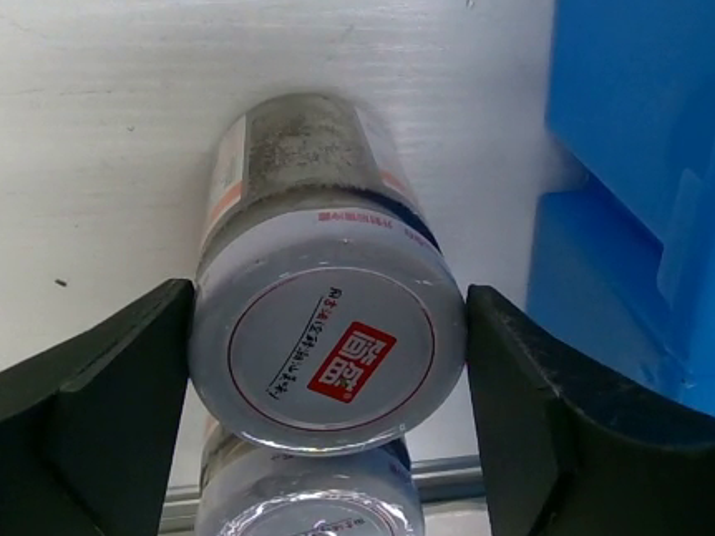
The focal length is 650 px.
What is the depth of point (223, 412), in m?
0.14
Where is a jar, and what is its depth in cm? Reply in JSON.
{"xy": [325, 347], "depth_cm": 13.8}
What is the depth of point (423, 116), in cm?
21.8
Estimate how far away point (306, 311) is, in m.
0.13
